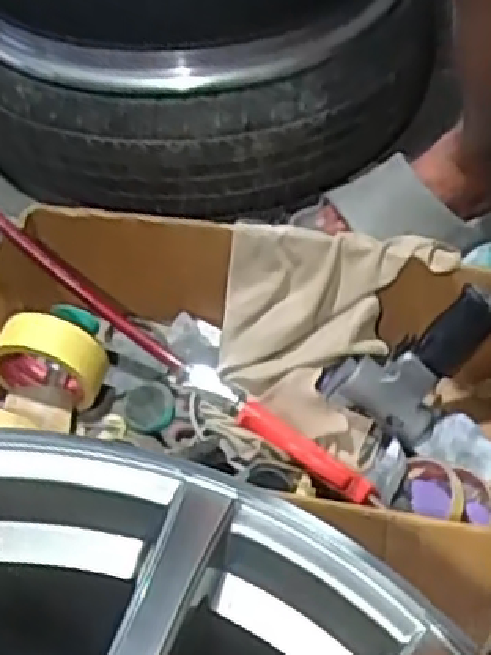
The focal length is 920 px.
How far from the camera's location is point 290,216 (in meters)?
1.010

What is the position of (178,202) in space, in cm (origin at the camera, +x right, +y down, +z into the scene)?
(-6.9, -13.3, 101.2)

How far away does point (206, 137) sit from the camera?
0.958 m

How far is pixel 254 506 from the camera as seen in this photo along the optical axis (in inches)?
16.03

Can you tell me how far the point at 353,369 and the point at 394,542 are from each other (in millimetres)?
212

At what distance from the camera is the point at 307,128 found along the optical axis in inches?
38.61

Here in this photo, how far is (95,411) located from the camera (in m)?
0.864

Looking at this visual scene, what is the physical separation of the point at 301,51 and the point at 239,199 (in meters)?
0.166

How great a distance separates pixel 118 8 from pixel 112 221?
239 millimetres

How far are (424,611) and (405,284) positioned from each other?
448mm

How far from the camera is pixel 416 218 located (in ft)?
3.122

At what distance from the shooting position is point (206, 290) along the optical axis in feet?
2.930

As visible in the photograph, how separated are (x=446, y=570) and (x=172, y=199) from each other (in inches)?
21.25

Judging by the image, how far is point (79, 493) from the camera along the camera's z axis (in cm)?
41.2

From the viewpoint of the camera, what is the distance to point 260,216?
106.1 cm

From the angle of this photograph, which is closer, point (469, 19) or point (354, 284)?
point (469, 19)

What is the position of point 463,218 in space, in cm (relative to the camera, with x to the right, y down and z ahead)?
(23.2, -11.6, 95.8)

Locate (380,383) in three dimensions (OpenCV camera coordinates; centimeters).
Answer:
(11.8, 4.9, 79.0)

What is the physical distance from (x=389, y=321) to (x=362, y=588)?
0.449m
